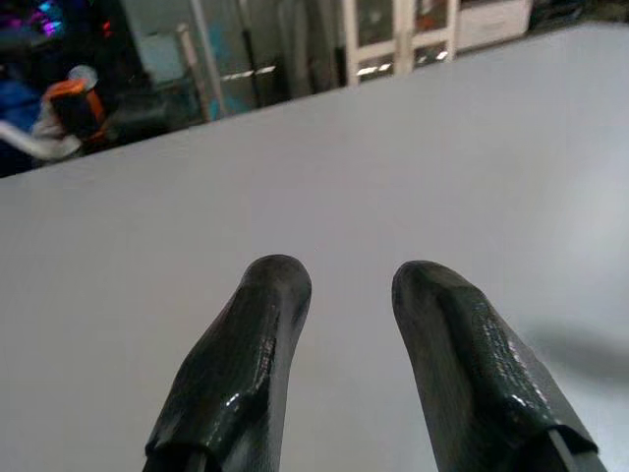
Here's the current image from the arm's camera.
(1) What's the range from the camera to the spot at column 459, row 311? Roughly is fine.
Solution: 3 inches
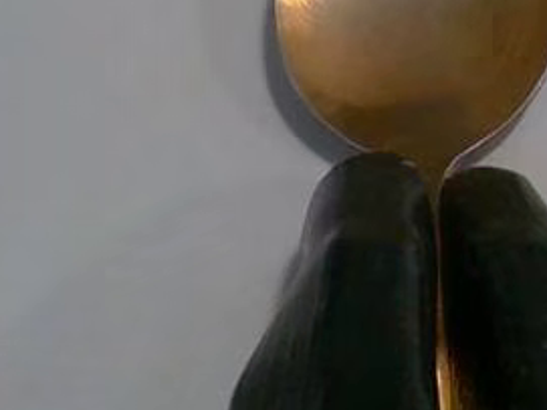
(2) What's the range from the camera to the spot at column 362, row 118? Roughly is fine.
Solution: 4 inches
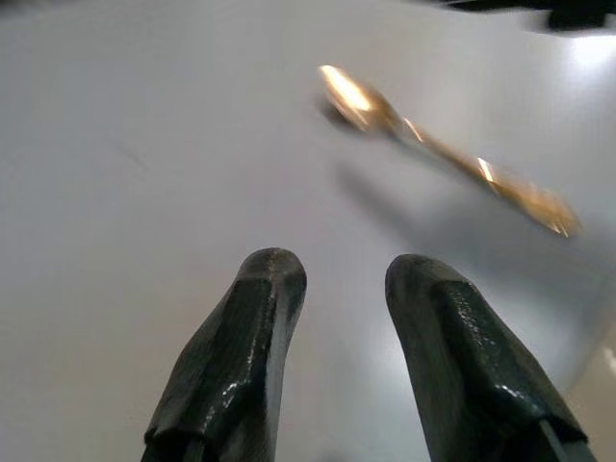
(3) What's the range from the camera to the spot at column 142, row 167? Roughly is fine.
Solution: 10 inches
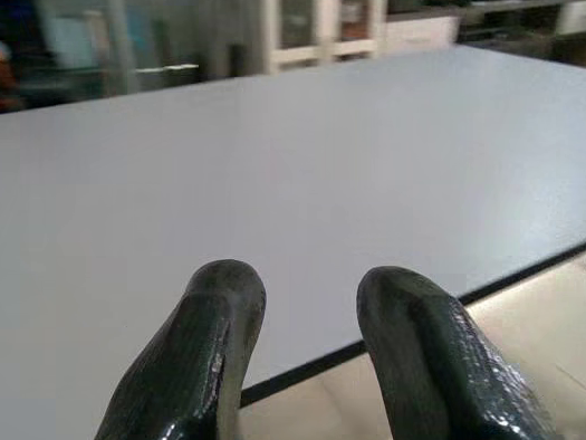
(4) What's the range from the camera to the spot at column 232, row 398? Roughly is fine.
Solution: 3 inches
